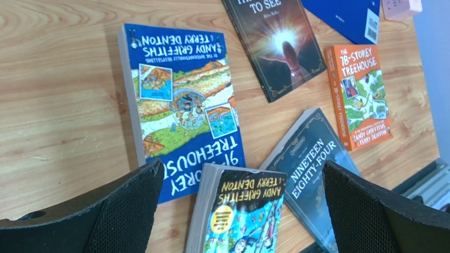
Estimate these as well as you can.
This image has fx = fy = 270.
To sit at the horizontal centre of the frame, the orange book seen at (x=355, y=73) should move left.
To reach the blue book seen at (x=174, y=58), the orange book seen at (x=355, y=73) would have to move horizontally in the image, toward the left.
Pushing the orange book seen at (x=355, y=73) to the blue book seen at (x=174, y=58) moves it, in depth from the camera, closer
